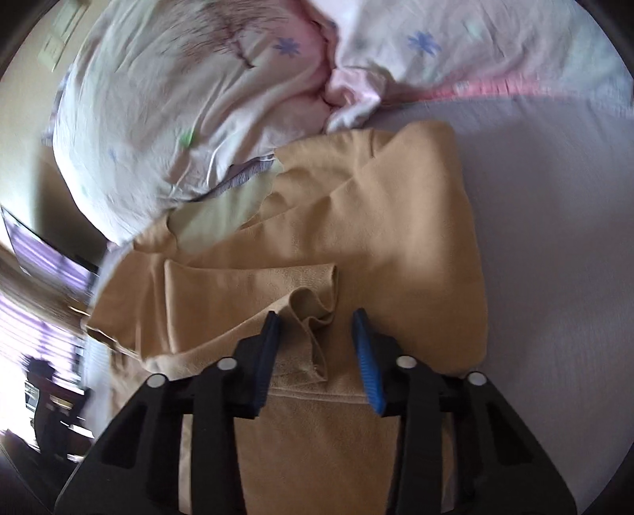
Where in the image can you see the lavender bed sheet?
(555, 198)

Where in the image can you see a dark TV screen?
[44,250]

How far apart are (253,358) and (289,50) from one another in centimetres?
26.0

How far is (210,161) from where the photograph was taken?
25.9 centimetres

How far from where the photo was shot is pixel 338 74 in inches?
7.89

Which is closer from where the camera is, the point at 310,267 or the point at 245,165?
the point at 310,267

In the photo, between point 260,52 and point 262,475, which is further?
point 260,52

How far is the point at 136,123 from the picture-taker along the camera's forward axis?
0.209m

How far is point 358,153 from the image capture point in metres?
0.192

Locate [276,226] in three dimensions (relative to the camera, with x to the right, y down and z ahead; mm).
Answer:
(-25, -24, 164)

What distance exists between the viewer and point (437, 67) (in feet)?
0.554

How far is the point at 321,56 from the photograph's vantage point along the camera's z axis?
7.88 inches

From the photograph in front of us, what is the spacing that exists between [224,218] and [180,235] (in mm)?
81

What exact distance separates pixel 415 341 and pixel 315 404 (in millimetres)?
59

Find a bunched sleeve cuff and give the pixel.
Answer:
(313,305)

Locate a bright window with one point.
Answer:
(28, 337)

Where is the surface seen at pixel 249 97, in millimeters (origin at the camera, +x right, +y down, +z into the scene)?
(-64, -161, 211)

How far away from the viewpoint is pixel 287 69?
0.200m

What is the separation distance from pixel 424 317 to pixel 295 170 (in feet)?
0.581

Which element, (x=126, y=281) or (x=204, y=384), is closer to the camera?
(x=204, y=384)

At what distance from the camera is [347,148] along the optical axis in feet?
0.656
